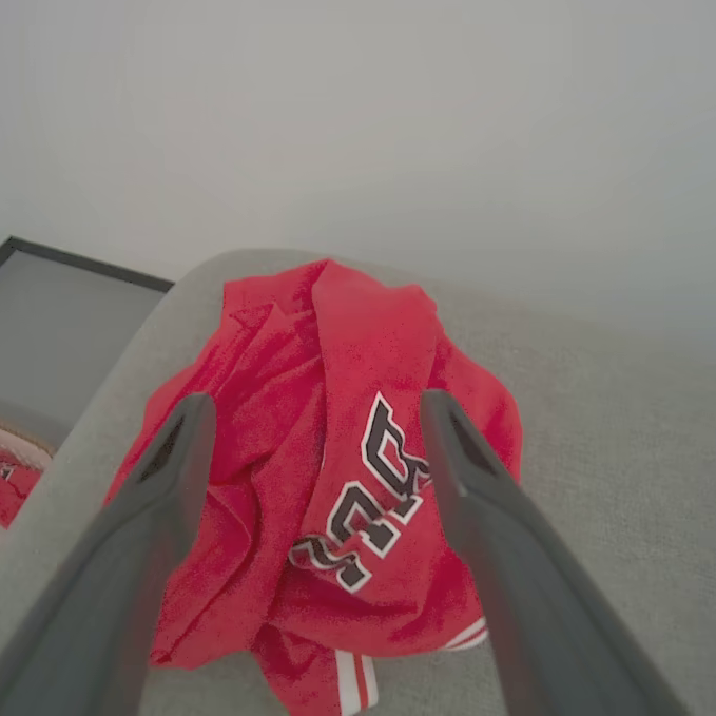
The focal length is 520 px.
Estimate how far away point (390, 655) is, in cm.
18.6
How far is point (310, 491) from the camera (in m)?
0.20
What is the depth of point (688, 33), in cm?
38.3
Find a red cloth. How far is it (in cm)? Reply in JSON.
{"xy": [320, 582], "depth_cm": 19.8}
